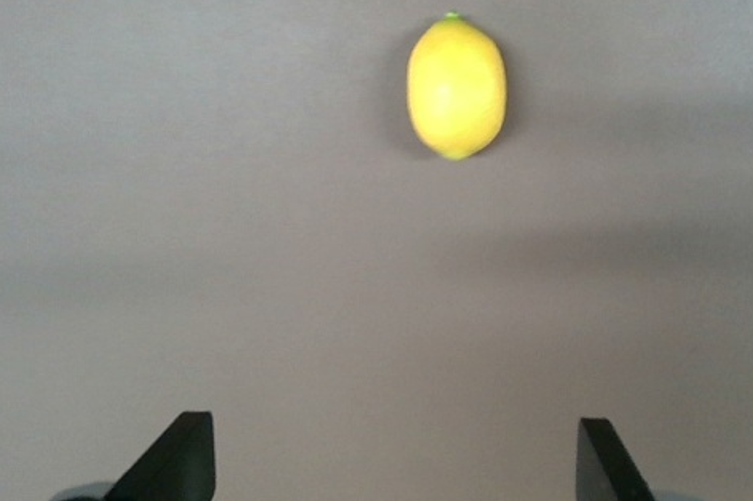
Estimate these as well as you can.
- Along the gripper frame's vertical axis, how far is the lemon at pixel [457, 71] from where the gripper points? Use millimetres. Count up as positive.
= 130
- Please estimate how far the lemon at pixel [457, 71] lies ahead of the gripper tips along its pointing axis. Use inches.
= 8.8
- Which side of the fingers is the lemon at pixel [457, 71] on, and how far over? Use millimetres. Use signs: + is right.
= 23
